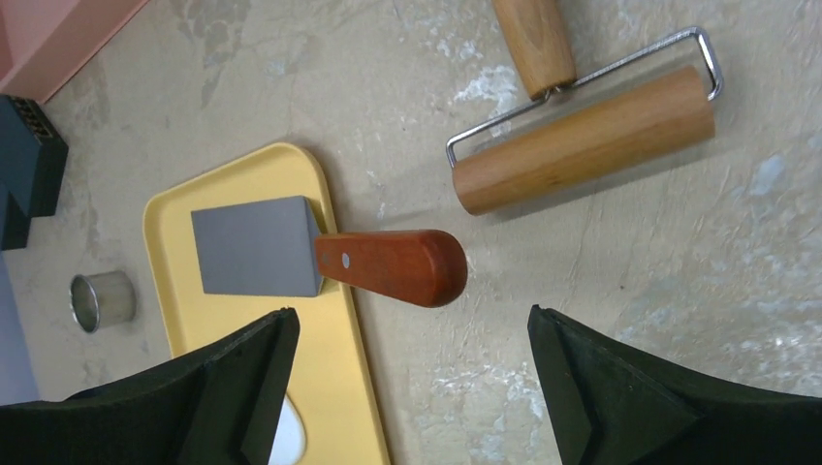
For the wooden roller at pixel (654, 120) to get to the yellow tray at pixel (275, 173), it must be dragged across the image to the left.
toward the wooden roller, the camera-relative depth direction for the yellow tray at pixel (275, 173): closer
